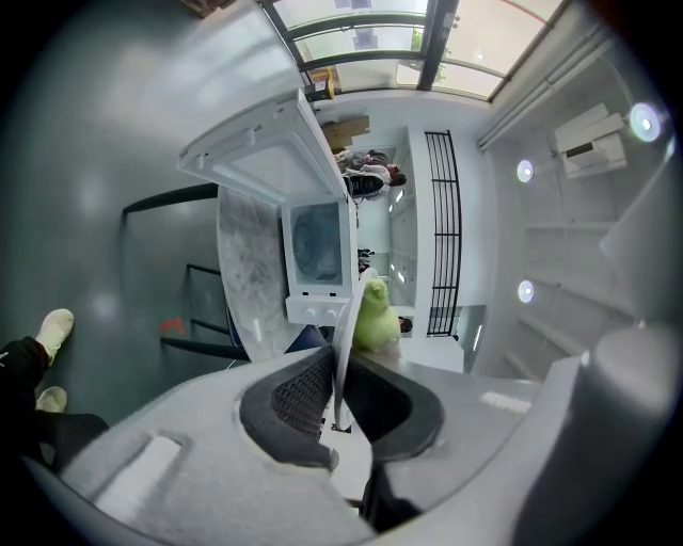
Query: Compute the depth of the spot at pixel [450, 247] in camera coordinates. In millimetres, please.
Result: approx. 4044 mm
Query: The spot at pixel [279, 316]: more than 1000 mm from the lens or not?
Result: nope
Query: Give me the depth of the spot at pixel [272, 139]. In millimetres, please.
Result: approx. 176 mm
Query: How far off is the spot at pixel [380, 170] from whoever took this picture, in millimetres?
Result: approx. 1926 mm
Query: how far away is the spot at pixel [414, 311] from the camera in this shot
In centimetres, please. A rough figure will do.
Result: approx. 448 cm
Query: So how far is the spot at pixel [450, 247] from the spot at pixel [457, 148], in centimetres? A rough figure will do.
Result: approx. 309 cm
